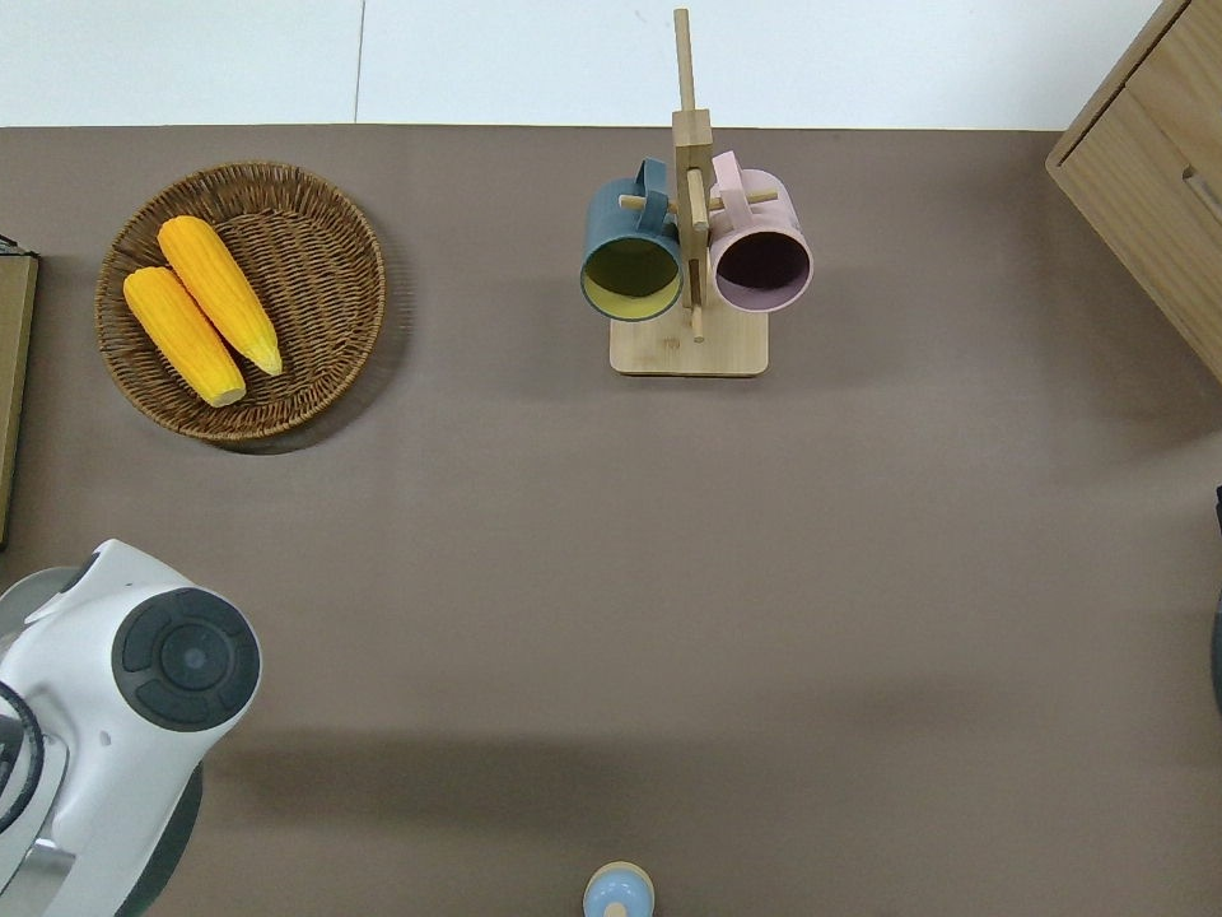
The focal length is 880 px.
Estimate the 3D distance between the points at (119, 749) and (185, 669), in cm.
4.0
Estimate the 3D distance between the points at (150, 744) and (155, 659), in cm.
3.7
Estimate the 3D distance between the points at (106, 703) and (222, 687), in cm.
4.6
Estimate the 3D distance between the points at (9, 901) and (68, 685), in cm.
8.8
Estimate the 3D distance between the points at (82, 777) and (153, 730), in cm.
3.3
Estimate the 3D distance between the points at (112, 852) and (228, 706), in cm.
7.4
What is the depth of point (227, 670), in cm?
42.6
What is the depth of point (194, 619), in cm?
42.3
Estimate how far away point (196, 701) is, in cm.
40.9
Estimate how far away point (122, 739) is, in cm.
39.2
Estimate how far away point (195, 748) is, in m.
0.413
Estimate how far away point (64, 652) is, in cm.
40.8
